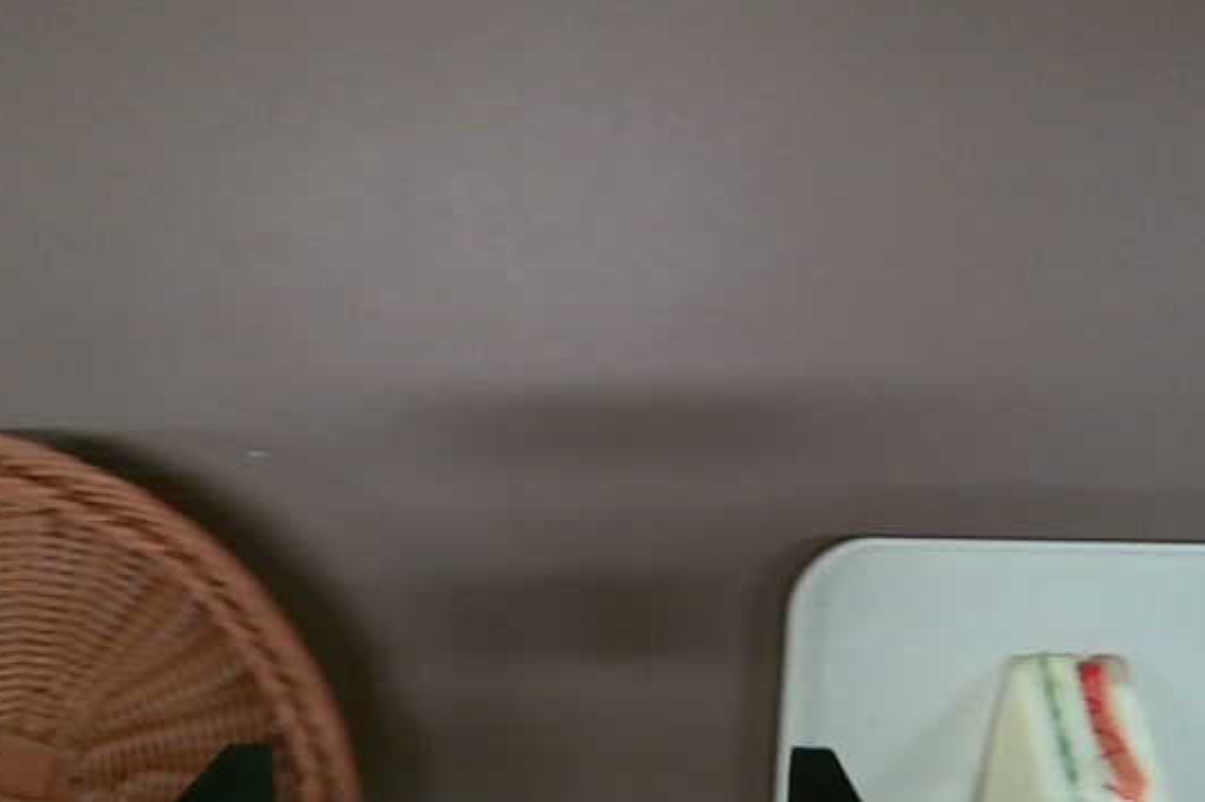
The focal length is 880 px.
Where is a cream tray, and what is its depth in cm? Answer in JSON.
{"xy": [893, 645], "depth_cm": 37.2}
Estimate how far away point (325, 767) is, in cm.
32.0
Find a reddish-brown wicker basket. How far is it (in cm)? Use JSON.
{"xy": [32, 713], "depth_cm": 36.1}
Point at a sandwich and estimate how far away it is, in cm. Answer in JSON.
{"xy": [1084, 796], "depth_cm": 33.4}
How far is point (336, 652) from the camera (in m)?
0.37
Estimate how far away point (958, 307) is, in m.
0.35
